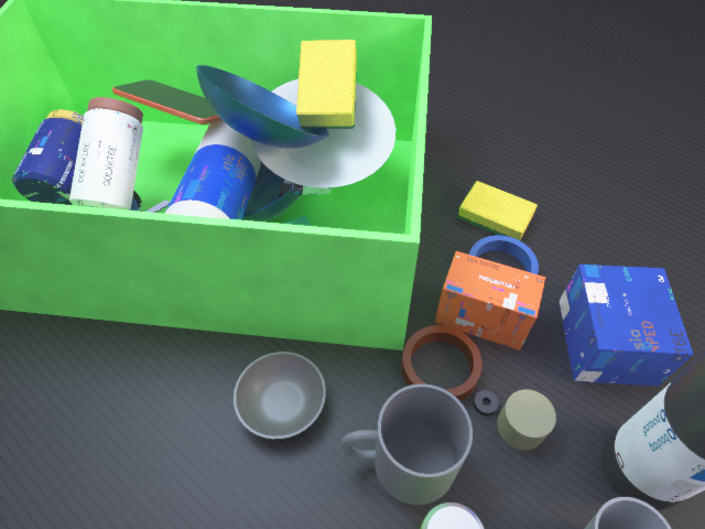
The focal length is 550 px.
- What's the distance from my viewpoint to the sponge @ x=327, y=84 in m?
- 0.698 m
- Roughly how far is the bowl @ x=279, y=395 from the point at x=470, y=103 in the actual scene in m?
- 0.632 m
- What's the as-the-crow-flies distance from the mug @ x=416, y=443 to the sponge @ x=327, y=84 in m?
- 0.451 m
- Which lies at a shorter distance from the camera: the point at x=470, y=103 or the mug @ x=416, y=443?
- the mug @ x=416, y=443
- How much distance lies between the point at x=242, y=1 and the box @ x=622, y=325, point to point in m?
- 1.019 m
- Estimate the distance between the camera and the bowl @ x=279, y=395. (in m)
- 0.658 m
